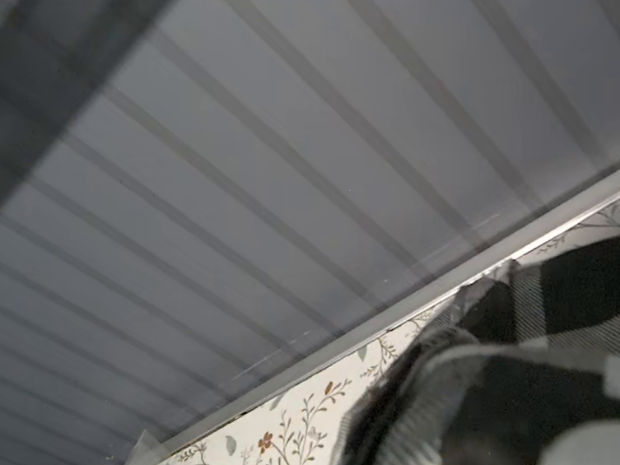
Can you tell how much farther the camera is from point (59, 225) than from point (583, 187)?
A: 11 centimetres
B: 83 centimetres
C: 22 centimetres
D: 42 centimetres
A: 11 centimetres
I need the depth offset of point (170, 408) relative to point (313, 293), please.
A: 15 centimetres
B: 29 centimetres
A: 15 centimetres
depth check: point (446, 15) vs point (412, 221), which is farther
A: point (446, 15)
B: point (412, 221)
B: point (412, 221)
